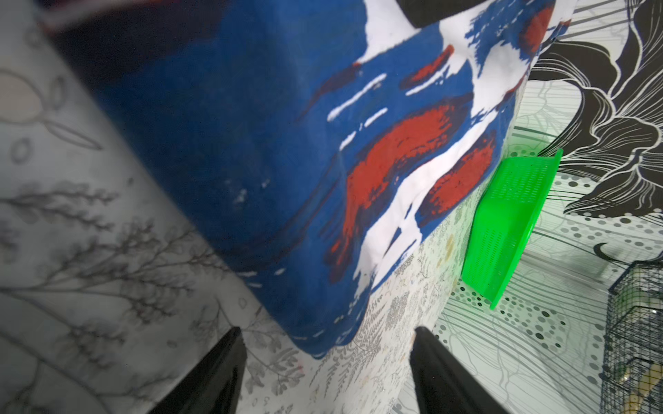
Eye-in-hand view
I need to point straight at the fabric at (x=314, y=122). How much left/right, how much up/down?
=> Shift 0.6 centimetres left and 7.6 centimetres up.
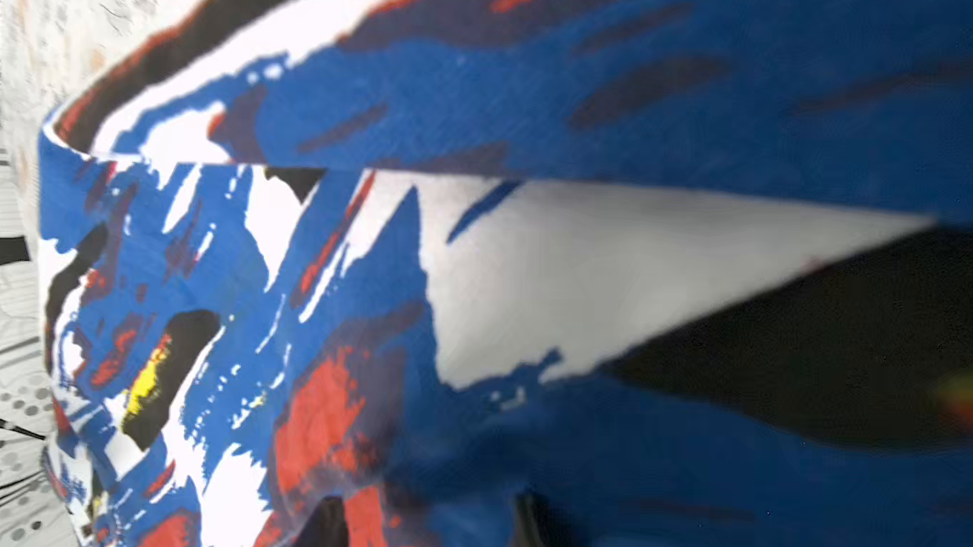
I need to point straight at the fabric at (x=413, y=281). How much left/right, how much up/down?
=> Shift 0.4 centimetres left and 3.7 centimetres up.
